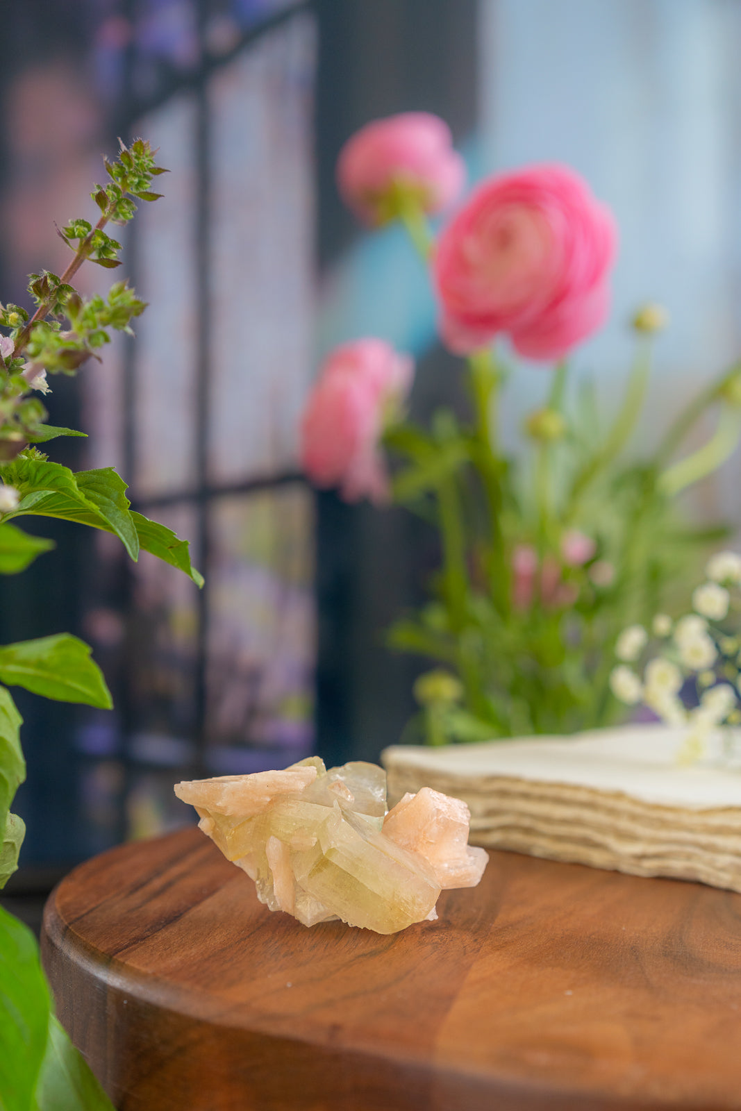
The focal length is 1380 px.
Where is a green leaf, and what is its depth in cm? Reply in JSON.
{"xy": [73, 497], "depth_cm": 27.9}
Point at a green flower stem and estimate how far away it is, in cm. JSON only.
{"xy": [490, 464], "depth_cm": 50.3}
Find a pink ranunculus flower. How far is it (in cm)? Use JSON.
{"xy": [527, 264], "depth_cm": 46.5}
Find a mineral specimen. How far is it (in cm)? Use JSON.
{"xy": [339, 841], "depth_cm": 28.5}
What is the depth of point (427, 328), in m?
0.608
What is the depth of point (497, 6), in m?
0.613
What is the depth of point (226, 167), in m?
0.577
